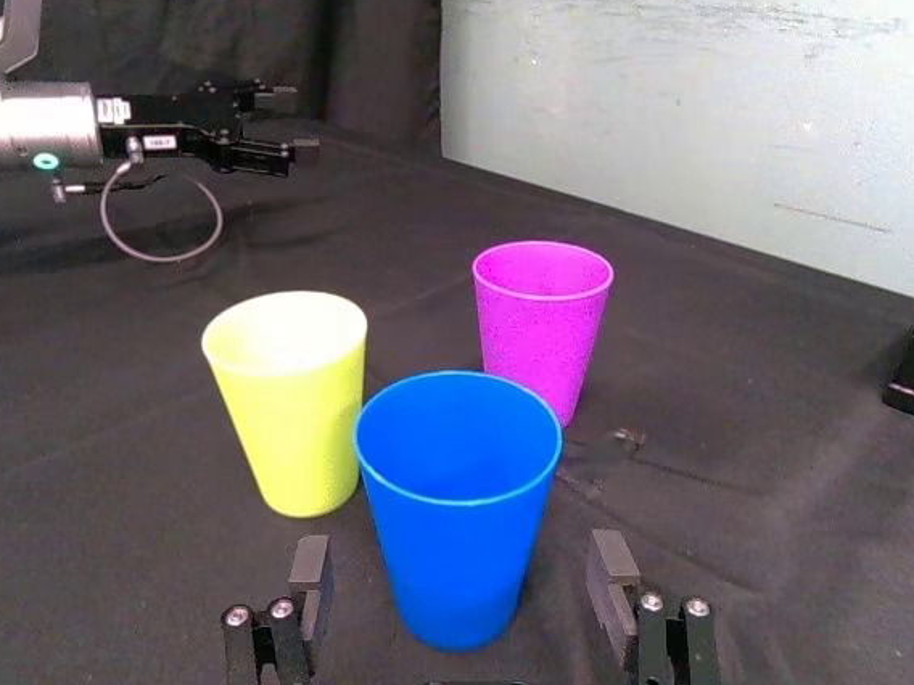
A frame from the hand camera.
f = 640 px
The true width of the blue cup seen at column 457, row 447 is 0.053 metres.
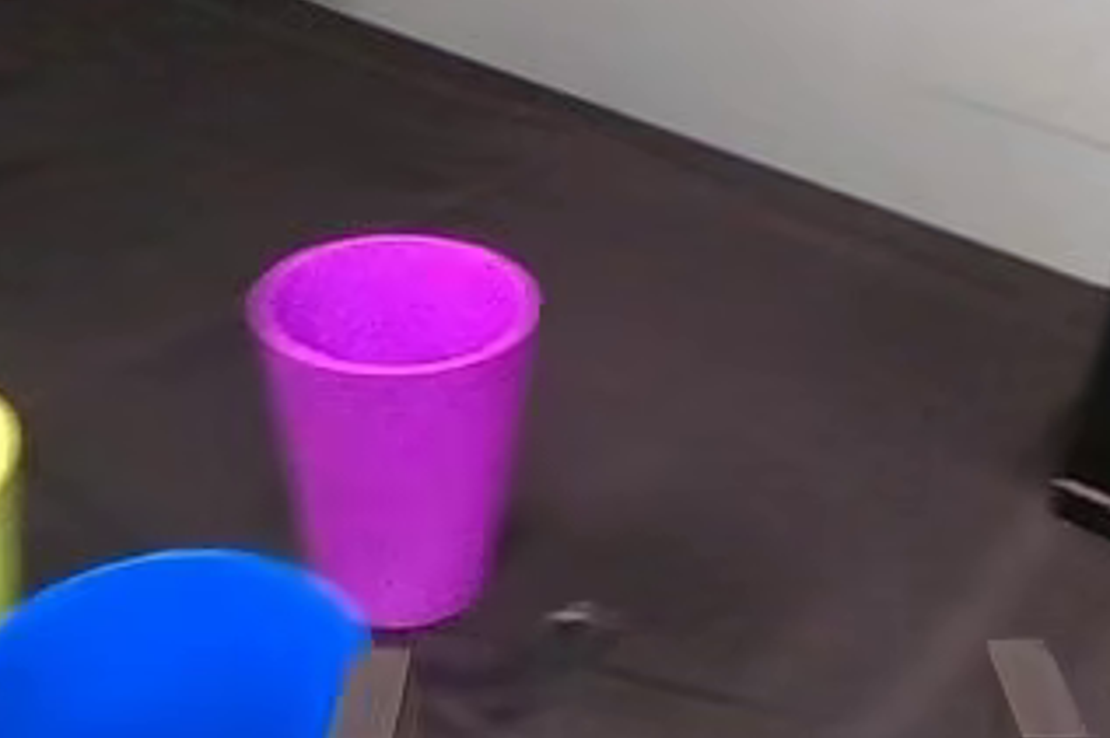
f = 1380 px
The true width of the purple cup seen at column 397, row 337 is 0.054 metres.
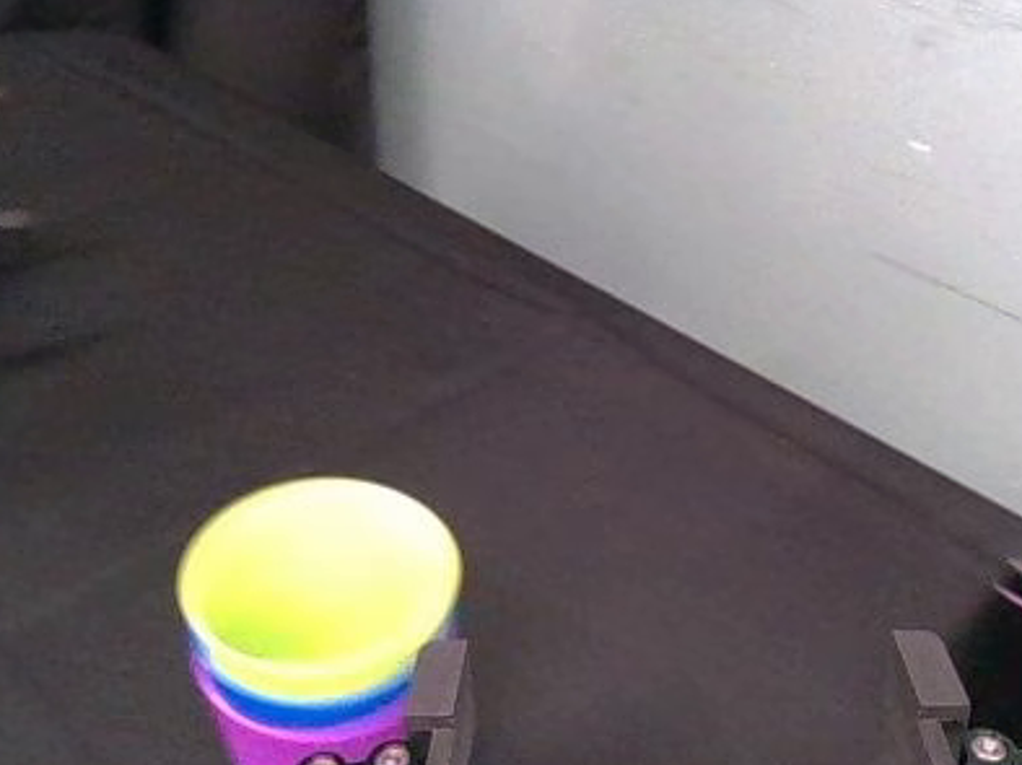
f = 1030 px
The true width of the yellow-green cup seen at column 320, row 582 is 0.066 metres.
